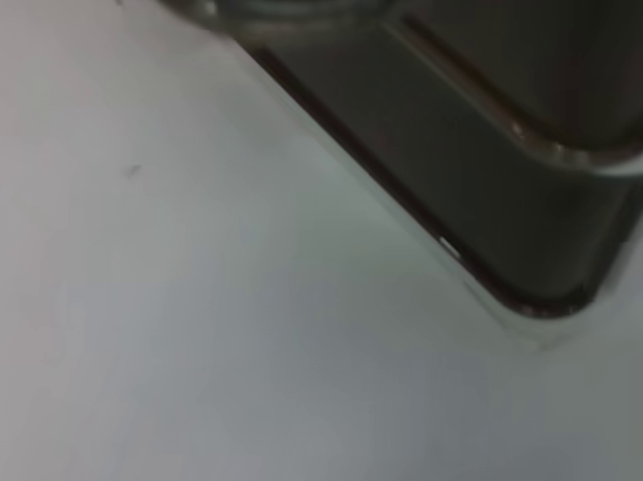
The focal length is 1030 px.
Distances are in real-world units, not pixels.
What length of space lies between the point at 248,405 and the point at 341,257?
52 millimetres

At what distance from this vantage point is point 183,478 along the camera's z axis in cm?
28.8

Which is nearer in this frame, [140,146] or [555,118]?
[555,118]

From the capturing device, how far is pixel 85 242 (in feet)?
1.026

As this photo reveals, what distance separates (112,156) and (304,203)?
0.062 meters

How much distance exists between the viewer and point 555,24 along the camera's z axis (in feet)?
0.547

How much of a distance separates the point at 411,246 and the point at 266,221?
0.045m

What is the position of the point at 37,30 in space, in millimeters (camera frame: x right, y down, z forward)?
(-91, -68, 333)

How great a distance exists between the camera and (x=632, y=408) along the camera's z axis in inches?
11.53

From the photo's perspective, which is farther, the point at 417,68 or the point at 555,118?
the point at 417,68

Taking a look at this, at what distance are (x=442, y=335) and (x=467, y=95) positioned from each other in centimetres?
11.7

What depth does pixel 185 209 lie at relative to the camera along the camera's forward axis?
316 mm

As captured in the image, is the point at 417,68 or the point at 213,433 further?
the point at 213,433

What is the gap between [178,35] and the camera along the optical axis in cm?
33.2

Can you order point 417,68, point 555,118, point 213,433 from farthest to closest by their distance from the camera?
point 213,433
point 417,68
point 555,118

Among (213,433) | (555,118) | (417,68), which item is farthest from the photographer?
(213,433)

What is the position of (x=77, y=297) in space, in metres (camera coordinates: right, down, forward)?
(-0.072, 0.017, 0.307)

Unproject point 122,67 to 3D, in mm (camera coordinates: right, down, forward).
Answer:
(-63, -55, 329)

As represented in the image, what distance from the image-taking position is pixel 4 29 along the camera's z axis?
0.333 m

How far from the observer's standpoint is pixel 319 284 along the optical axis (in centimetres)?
30.8

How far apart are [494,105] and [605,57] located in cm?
3.3

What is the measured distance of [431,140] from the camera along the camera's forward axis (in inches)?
10.06
